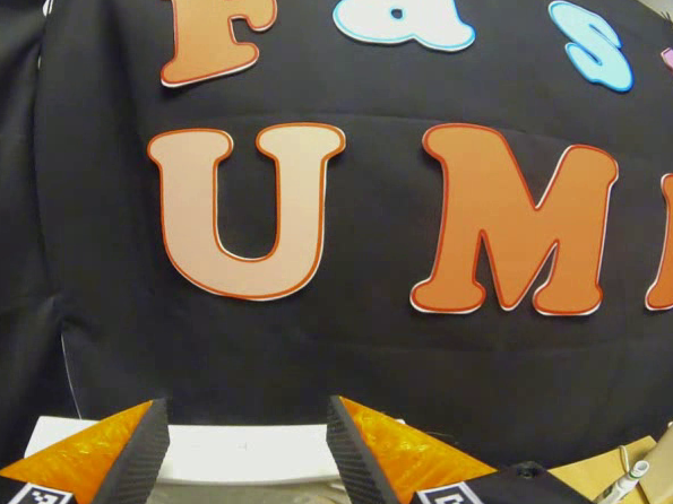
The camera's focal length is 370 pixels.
Input: Is the distance from the camera to the spot at pixel (235, 232) smaller than the distance from the camera to the spot at pixel (399, 450)?
Output: no
Input: Please report the distance between the lens and the spot at pixel (23, 66).
Output: 46.5 centimeters
Input: The spot at pixel (223, 189) is how far from the camera?
Output: 56.6 centimeters
Input: Depth estimate for the spot at pixel (200, 213), please.
Output: 57.4 centimeters
Input: Is it more than 70 centimeters from the camera to the spot at pixel (411, 112)?
Output: no
Input: How far off is the spot at pixel (96, 62) from whoever took this picture?
Output: 54.2 centimeters
Input: Judging from the image, how far is the spot at pixel (96, 62) from the spot at pixel (411, 112)?
Output: 64.6 centimeters
